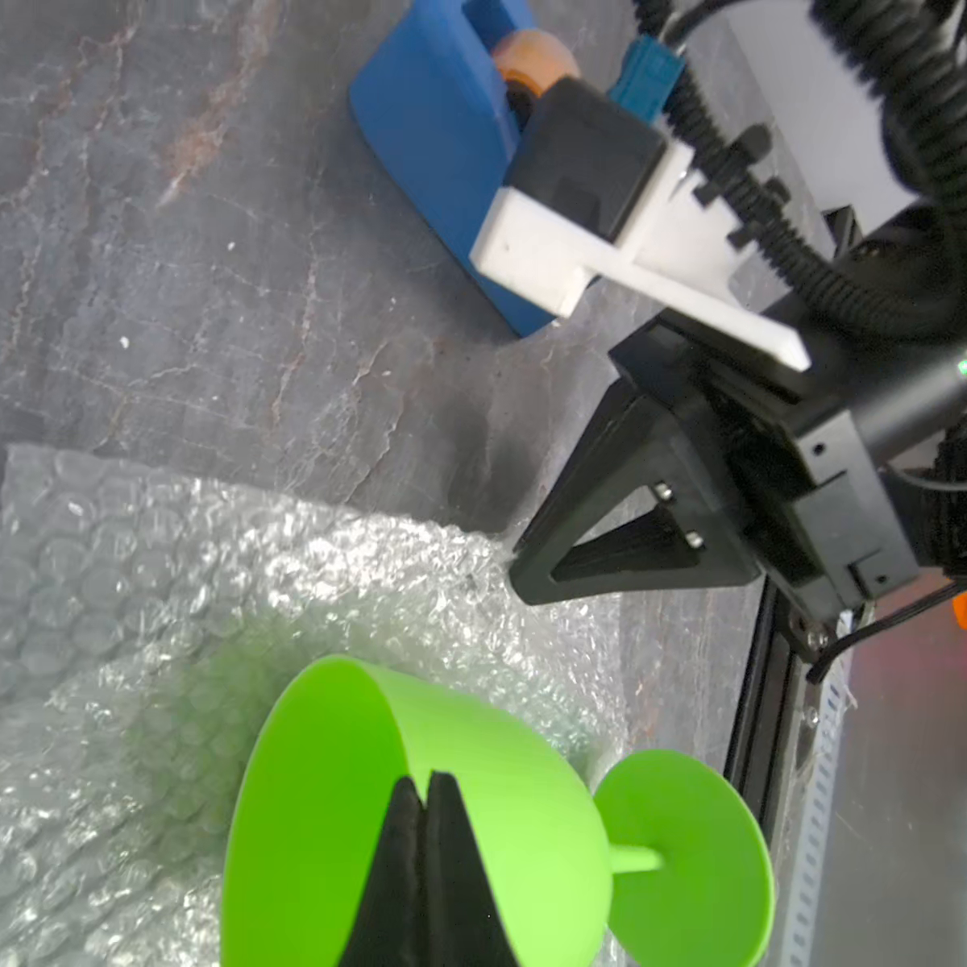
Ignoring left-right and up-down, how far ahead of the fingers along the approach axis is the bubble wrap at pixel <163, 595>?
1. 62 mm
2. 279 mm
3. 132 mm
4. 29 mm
1.

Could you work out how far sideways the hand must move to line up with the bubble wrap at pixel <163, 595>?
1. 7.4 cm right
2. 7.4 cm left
2.

